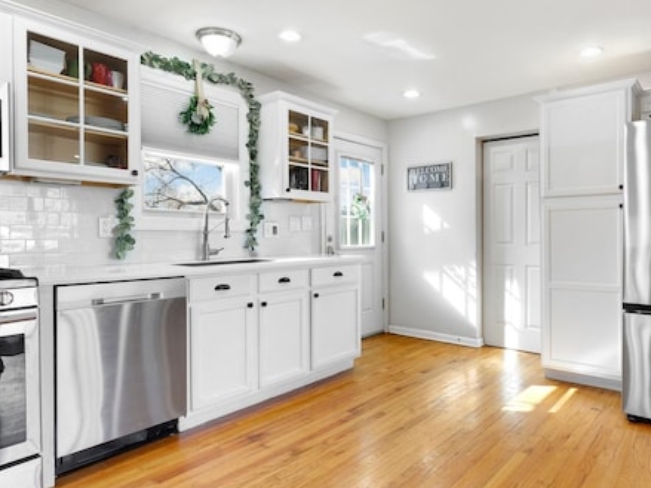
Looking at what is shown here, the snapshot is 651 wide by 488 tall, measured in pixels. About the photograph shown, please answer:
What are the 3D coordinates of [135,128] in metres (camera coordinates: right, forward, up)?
(-1.12, 2.91, 0.69)

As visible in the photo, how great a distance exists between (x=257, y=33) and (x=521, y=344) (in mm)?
3706

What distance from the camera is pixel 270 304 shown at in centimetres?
323

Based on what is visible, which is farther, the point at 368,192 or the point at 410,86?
the point at 368,192

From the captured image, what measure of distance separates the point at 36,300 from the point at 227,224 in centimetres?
163

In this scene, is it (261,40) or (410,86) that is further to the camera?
(410,86)

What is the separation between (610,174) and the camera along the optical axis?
3274mm

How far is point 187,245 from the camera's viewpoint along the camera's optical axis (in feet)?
11.4

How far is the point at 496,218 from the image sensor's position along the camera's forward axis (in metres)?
4.74

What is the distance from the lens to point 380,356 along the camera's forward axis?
4.47m

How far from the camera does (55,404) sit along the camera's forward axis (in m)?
2.29

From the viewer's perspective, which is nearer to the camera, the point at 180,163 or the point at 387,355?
the point at 180,163

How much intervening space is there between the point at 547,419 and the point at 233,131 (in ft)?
9.98

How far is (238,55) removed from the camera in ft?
11.9

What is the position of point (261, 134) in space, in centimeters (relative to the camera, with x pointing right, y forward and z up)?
(-51, 389, 90)

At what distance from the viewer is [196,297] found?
2807 millimetres

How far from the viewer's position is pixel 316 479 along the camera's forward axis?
2.28 meters

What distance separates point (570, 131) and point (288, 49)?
2.23m

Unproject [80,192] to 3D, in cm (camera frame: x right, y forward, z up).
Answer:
(-144, 292, 31)

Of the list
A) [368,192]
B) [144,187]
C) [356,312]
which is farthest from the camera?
[368,192]

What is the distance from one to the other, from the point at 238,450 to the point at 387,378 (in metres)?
1.52

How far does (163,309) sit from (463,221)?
10.7 feet

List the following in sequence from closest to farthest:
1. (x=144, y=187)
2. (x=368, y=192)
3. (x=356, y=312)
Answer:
(x=144, y=187) < (x=356, y=312) < (x=368, y=192)
